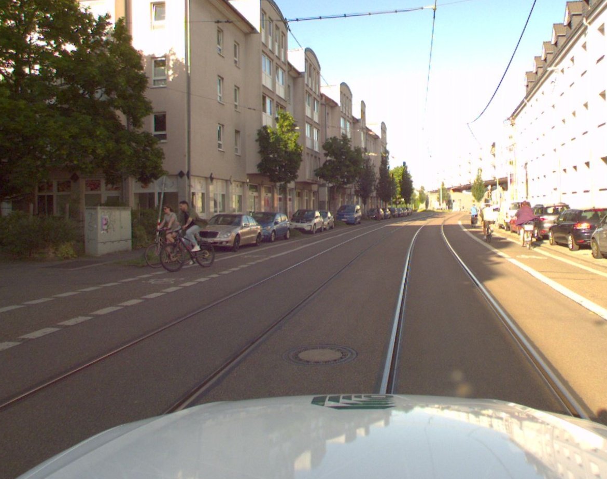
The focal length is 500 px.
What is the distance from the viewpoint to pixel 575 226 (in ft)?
54.1

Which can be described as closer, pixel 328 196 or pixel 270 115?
pixel 270 115

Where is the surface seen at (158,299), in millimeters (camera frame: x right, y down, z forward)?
(-2432, 984, 8961)

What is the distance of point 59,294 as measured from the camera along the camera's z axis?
983 cm

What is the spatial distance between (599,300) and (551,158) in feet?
98.4

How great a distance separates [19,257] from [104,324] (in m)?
11.3

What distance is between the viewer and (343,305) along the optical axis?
7903 millimetres

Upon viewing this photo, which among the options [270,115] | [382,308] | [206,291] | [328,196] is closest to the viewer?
[382,308]

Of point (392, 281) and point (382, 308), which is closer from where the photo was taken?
point (382, 308)

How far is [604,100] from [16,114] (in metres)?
24.6

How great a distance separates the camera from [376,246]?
1939cm

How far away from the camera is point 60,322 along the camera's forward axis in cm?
734

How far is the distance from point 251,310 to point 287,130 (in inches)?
950

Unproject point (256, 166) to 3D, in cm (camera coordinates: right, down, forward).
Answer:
(-289, -464, 3214)

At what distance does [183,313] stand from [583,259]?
1236 centimetres

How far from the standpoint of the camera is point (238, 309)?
7.86 meters

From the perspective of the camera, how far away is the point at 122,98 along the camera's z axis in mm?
17974

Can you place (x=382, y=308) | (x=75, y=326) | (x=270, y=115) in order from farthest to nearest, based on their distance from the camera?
(x=270, y=115) → (x=382, y=308) → (x=75, y=326)

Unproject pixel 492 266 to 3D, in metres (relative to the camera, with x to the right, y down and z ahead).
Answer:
(4.80, 0.66, 12.36)

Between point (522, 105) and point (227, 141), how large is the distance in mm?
29847

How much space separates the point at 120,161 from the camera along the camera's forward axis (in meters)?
18.2

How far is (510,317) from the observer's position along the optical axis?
6.68 m

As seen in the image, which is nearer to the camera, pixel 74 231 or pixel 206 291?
pixel 206 291
